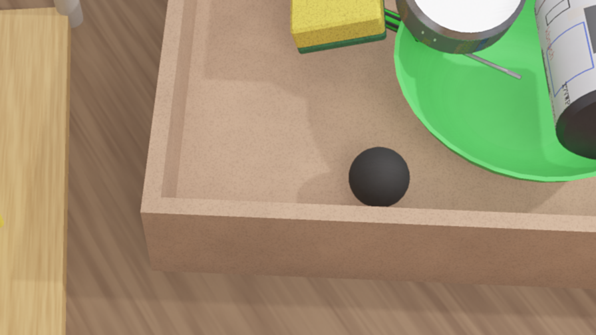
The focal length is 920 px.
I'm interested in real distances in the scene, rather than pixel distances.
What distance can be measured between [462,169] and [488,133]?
3.4 cm

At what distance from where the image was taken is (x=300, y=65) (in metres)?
0.67

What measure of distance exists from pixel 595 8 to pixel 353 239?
20.5 centimetres

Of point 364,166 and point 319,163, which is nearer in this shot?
point 364,166

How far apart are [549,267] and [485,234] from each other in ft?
0.20

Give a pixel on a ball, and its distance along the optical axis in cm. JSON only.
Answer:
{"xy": [379, 177], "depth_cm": 57.5}

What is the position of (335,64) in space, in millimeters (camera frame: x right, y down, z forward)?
(27, -75, 668)

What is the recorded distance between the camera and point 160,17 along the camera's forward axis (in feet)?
2.26

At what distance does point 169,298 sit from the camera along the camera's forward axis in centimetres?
56.8

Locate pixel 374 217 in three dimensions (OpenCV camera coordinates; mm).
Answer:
(43, 28, 520)

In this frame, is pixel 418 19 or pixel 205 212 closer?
pixel 205 212

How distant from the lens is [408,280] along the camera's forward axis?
1.907 ft

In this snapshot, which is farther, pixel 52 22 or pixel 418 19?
pixel 52 22

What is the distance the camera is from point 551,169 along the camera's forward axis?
61.0cm

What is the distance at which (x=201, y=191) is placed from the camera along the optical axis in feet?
1.99

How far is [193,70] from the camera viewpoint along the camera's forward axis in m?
0.66

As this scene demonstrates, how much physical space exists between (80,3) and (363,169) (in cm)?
25.2

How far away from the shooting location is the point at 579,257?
1.799ft
